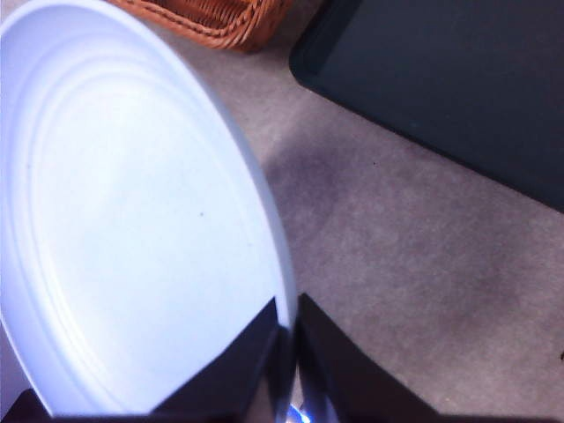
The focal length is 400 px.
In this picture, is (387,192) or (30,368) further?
(387,192)

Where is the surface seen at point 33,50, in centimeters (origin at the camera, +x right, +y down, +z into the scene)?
(-10.2, -6.4, 15.8)

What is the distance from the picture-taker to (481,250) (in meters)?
0.26

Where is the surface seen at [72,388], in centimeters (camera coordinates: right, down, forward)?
(-10.6, 8.7, 19.6)

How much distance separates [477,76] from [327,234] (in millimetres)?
155

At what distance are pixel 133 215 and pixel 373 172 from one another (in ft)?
0.60

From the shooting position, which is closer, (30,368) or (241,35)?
(30,368)

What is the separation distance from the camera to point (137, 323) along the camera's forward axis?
179 mm

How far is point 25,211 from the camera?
0.21 meters

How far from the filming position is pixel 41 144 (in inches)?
7.45

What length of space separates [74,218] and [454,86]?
25.9 cm

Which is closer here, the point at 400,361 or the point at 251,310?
the point at 251,310

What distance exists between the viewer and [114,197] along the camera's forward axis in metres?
0.17

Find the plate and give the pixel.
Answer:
[115, 228]

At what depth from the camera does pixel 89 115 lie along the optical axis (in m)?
0.17

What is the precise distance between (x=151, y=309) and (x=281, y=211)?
0.16 metres

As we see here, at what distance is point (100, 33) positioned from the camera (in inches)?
5.48

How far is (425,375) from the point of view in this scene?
0.25m
